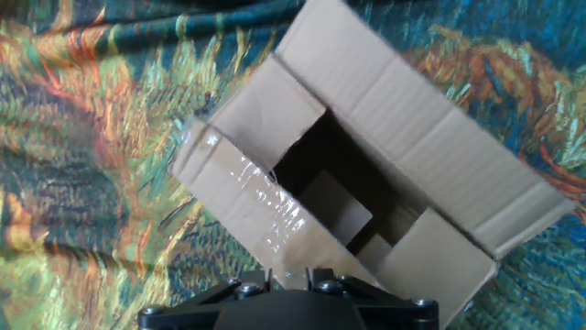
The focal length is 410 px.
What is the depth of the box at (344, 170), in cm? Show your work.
True size ≈ 20.2 cm
Opposite edges: (246, 85), (478, 288)
Apparent size = √((478 − 246)² + (288 − 85)²) = 308 px
Depth = focal length × true size / apparent size = 410 × 20.2 / 308 = 26.9 cm
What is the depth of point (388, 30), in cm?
42.2
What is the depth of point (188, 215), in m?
0.429
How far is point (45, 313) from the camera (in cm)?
43.5
